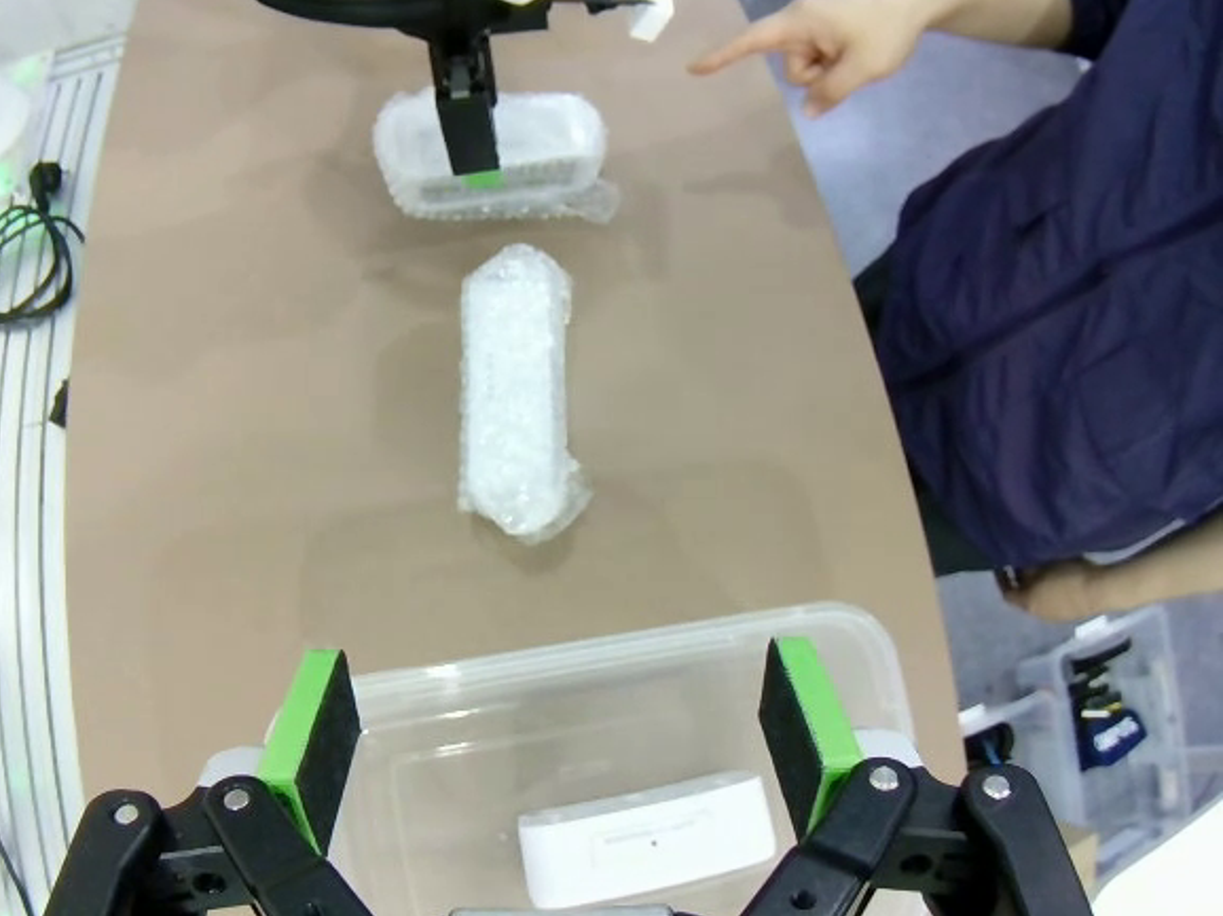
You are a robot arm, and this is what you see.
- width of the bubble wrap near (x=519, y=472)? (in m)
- Approx. 0.058 metres
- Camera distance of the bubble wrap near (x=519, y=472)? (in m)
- Approx. 0.413 metres
